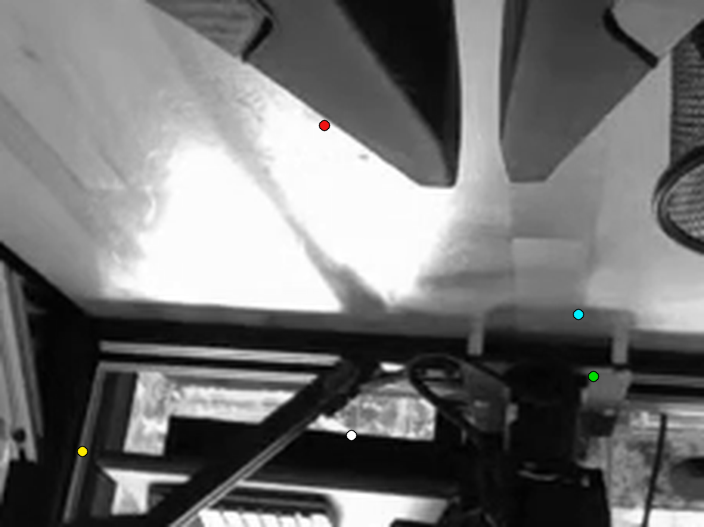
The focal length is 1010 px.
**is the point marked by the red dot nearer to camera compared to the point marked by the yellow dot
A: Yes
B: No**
A

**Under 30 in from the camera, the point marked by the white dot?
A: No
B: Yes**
A

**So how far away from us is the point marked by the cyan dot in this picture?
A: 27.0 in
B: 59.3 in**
A

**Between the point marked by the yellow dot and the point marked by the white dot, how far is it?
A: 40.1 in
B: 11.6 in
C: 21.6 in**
B

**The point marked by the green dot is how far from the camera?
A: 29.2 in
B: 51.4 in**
A

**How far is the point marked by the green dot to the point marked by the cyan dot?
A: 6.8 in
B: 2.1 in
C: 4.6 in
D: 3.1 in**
D

